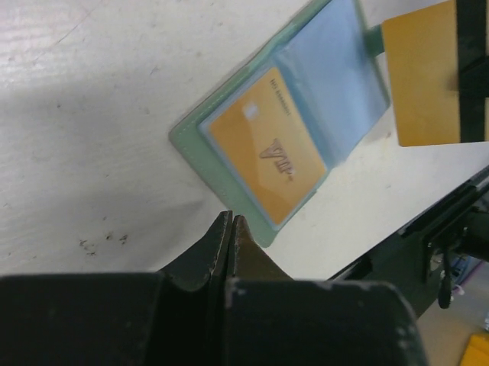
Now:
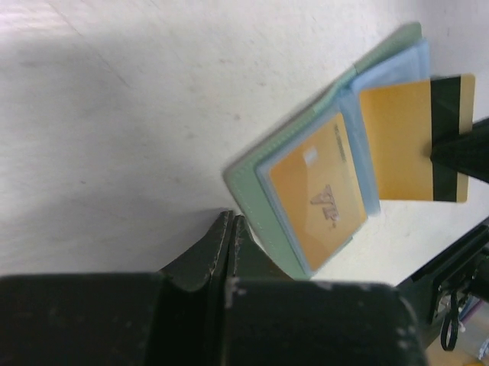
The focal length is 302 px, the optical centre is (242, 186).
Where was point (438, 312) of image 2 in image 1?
[432, 270]
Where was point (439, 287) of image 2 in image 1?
[429, 244]
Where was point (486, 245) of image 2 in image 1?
[474, 204]
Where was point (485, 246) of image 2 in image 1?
[474, 205]
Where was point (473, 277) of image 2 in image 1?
[464, 235]
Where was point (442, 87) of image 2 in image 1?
moved
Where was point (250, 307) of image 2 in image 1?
on the gripper
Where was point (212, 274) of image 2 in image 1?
on the gripper
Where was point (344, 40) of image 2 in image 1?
out of view
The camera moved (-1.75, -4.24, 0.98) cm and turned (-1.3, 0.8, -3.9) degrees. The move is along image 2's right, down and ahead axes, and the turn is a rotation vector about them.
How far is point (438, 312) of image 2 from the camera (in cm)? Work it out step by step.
Same point in image 1: (432, 270)
Lens distortion: small
Corrected for the turn = (432, 270) rotated by (1.3, -0.8, 3.9) degrees = (419, 274)
Parallax in y = 274 − 312 = -38 px
Pixels from centre = 274 − 186 = 88 px
Depth = (focal length × move down − pixels from centre × move ahead) ÷ parallax = (302 × (-4.24) − 88 × 0.98) ÷ (-38) = (-1280.48 − 86.24) ÷ (-38) = -1366.72 ÷ (-38) = 36.0 cm
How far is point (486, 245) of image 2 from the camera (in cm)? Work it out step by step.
Same point in image 1: (474, 204)
Lens distortion: small
Corrected for the turn = (474, 204) rotated by (1.3, -0.8, 3.9) degrees = (465, 212)
Parallax in y = 212 − 245 = -33 px
Pixels from centre = 212 − 186 = 26 px
Depth = (focal length × move down − pixels from centre × move ahead) ÷ parallax = (302 × (-4.24) − 26 × 0.98) ÷ (-33) = (-1280.48 − 25.48) ÷ (-33) = -1305.96 ÷ (-33) = 39.6 cm
